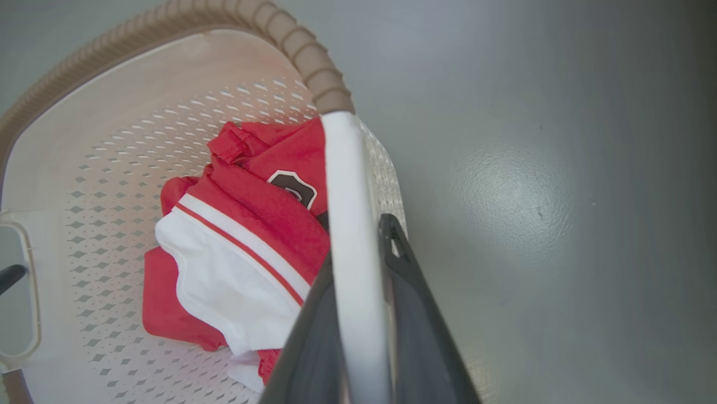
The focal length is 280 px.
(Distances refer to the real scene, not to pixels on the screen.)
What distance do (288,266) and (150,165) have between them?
0.15 meters

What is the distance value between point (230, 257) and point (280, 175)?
64 mm

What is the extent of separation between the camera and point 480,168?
8.03 inches

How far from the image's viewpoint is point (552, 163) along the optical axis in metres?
0.20

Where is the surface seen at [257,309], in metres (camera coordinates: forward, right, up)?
(0.176, -0.064, -0.069)

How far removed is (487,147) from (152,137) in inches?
9.87

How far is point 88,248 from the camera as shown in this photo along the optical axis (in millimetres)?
213

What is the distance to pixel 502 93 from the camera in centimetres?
19.8

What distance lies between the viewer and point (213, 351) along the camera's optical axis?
226 mm

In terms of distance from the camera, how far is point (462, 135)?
0.21 metres

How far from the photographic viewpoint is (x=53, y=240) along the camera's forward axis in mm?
196

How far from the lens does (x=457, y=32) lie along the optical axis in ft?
0.67

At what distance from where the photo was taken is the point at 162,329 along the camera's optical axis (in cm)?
22.2

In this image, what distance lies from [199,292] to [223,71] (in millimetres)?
148

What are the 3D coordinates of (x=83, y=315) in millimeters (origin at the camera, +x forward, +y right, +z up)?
(208, -220, -90)

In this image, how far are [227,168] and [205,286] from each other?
3.34 inches

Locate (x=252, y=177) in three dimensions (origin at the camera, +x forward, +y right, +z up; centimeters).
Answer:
(18.9, -7.2, 1.7)

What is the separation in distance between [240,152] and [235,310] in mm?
109
